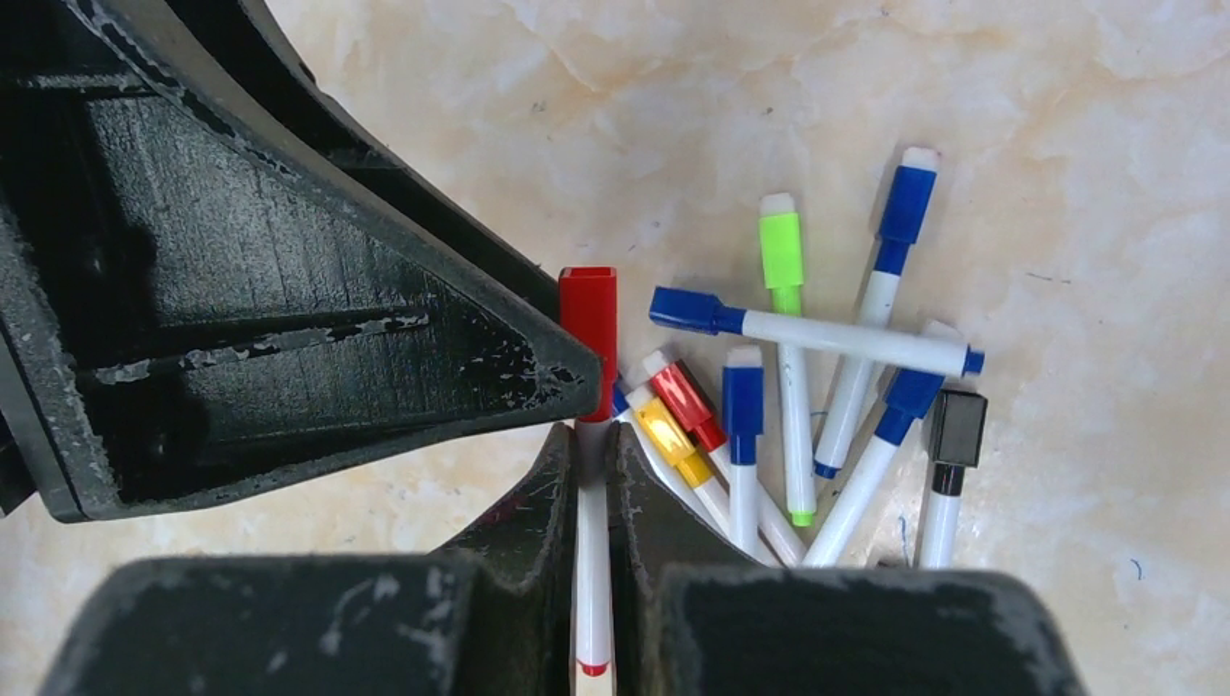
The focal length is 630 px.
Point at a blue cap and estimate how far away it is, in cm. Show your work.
Pixel: (685, 311)
Opposite edges: (652, 304), (741, 319)
Size in the image = √((741 - 652)² + (319 - 304)²) = 90 px
Actual size ≈ 3.1 cm
Distance = focal length × actual size / size in the image = 630 × 3.1 / 90 = 21.7 cm
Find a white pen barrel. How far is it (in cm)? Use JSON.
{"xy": [852, 503], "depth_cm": 20.5}
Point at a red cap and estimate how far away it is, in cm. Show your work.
Pixel: (685, 402)
Opposite edges: (660, 369), (717, 447)
Size in the image = √((717 - 660)² + (447 - 369)²) = 97 px
Actual size ≈ 3.4 cm
Distance = focal length × actual size / size in the image = 630 × 3.4 / 97 = 22.1 cm
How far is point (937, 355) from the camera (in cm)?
19.6
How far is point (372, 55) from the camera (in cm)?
26.4
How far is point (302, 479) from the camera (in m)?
0.106
